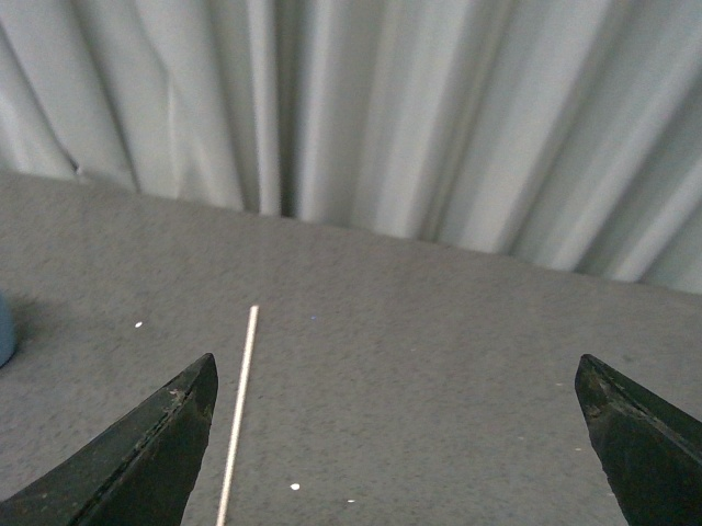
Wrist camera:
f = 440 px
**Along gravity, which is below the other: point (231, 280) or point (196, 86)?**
It's point (231, 280).

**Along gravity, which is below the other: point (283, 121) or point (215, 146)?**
Point (215, 146) is lower.

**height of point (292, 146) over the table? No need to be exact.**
Its height is 95 mm.

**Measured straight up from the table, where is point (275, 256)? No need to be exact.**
It's 0 mm up.

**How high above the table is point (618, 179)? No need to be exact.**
It's 147 mm up.

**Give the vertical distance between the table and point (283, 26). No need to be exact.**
Its height is 243 mm.

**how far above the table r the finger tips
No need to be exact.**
The tips are 289 mm up.

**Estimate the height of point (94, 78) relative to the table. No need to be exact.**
It's 158 mm up.

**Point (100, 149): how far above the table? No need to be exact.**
Its height is 66 mm.

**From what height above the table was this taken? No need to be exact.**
The camera is at 370 mm.

